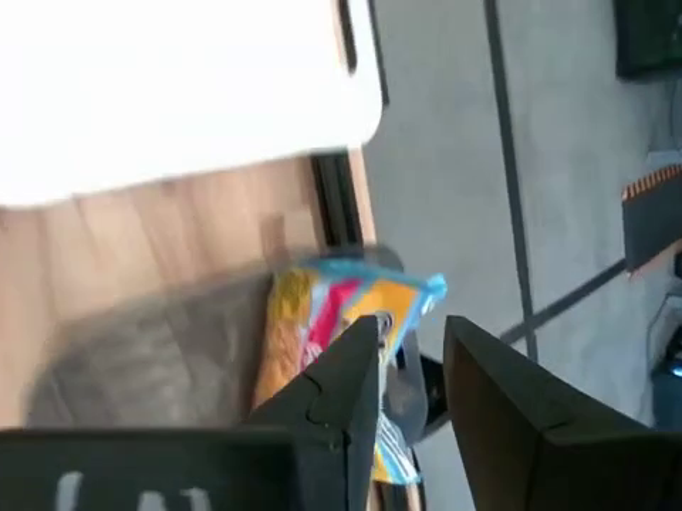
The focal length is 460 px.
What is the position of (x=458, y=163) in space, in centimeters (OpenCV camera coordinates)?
(39.6, -30.9, 152.3)

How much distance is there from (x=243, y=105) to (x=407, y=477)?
0.819 ft

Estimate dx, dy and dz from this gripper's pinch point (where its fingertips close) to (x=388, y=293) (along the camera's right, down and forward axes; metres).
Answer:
(0.011, 0.002, 0.155)

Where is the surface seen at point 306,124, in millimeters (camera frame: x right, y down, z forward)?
(-20, -78, 274)

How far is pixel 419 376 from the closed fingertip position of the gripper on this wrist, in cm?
18.5

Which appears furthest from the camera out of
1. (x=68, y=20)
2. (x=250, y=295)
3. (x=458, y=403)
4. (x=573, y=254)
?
(x=573, y=254)

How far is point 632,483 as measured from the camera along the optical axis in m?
0.039

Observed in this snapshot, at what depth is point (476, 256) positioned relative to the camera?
1611mm

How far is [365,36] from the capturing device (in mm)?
258

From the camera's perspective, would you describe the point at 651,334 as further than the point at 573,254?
Yes

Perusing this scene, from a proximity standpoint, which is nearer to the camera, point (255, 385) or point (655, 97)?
point (255, 385)

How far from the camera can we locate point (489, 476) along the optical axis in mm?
74

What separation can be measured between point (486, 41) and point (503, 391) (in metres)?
1.736

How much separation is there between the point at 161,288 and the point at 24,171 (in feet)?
0.385

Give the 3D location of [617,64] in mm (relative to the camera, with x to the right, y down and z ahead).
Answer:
(1284, -889, 2039)

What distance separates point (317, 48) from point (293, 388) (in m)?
0.266

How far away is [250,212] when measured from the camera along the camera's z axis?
30.8 cm

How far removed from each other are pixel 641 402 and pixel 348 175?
2.949 metres

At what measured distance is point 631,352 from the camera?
237.0 cm

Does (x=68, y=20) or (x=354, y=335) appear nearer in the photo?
(x=354, y=335)

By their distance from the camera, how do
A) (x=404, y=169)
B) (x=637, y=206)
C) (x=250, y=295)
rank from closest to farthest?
1. (x=250, y=295)
2. (x=404, y=169)
3. (x=637, y=206)

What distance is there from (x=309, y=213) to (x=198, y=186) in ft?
0.259

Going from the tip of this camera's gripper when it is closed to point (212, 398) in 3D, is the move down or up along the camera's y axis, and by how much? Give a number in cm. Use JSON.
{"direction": "down", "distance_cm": 7.3}

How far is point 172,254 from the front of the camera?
28.3cm

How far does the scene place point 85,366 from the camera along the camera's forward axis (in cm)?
26.0

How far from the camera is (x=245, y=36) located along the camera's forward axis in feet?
0.957

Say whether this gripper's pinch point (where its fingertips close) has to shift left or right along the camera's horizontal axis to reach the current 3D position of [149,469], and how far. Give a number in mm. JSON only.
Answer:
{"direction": "left", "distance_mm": 32}
